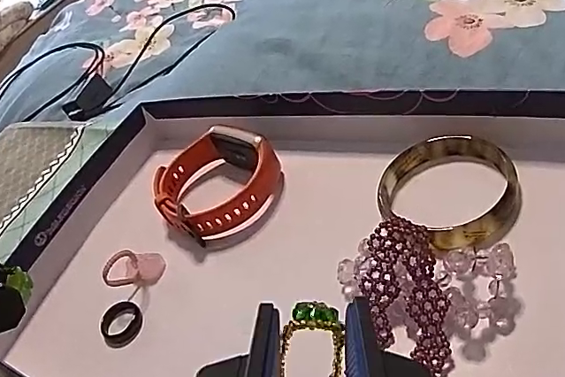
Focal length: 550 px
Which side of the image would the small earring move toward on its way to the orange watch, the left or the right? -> Right
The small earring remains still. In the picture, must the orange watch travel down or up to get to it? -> Down
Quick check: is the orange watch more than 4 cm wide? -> Yep
